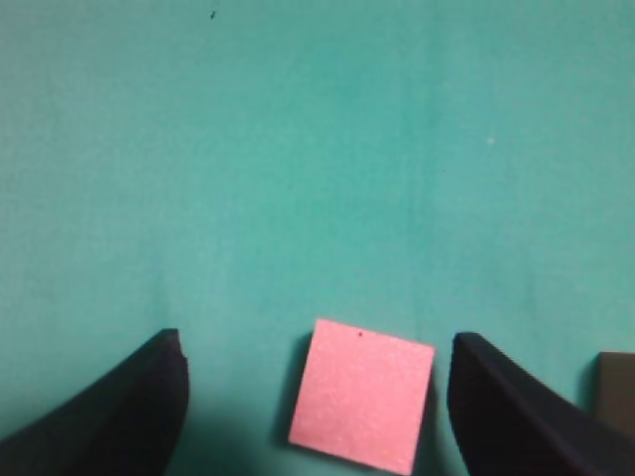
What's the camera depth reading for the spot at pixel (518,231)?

0.156 m

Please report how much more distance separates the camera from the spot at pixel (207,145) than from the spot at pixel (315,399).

0.049 m

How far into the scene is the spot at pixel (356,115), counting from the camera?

0.170 m

